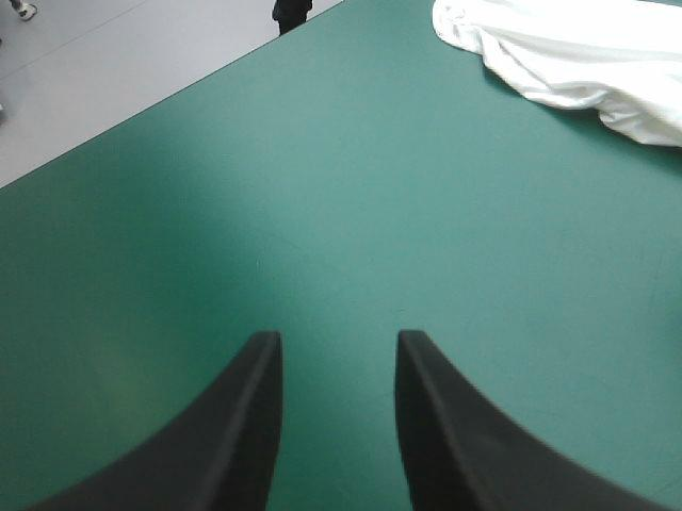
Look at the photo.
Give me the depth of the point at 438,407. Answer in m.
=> I'd say 0.084 metres.
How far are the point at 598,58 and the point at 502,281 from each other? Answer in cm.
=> It's about 29.4 centimetres.
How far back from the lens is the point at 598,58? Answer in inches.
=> About 23.1 inches from the camera.
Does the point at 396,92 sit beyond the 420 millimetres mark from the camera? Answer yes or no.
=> Yes.
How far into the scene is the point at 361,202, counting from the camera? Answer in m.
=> 0.556 metres or so.
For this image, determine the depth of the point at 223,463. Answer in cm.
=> 6.8 centimetres.
